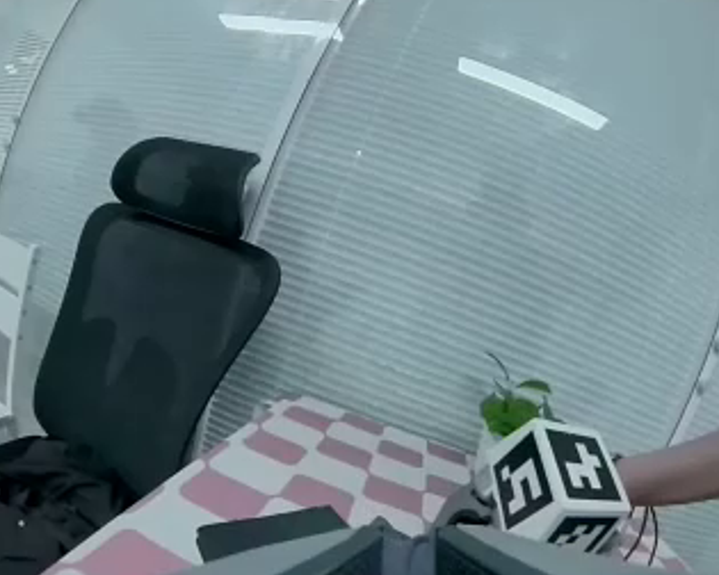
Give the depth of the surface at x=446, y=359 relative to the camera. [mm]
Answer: 686 mm
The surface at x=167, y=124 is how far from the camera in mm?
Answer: 832 mm
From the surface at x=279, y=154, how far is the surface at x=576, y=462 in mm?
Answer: 785 mm
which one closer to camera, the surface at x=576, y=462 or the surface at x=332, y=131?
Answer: The surface at x=576, y=462
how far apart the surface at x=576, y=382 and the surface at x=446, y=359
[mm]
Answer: 295 mm
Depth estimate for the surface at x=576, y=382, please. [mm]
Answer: 628 mm
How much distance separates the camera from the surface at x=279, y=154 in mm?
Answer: 767 mm
